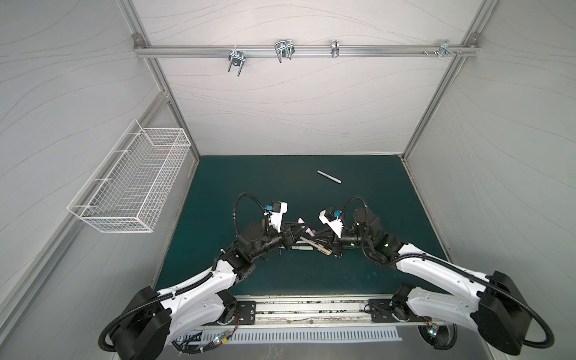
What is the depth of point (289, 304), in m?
0.778
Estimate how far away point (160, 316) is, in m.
0.413
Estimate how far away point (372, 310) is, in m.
0.754
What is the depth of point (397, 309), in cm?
66.8
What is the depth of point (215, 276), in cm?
53.8
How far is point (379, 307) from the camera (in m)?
0.759
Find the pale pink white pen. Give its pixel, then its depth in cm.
(330, 176), 115.0 cm
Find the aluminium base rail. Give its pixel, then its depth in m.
(280, 313), 0.763 m
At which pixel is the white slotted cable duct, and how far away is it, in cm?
(327, 334), 71.9 cm
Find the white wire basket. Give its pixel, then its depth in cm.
(132, 182), 71.3 cm
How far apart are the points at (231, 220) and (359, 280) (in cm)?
55.7
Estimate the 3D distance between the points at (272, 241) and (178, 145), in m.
0.453
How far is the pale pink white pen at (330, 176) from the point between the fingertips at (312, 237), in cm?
46.8
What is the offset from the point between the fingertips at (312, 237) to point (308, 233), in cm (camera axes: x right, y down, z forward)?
-1.4, -1.6, -1.5
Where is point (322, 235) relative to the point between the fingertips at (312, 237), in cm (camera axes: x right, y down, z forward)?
3.0, -1.7, -4.2
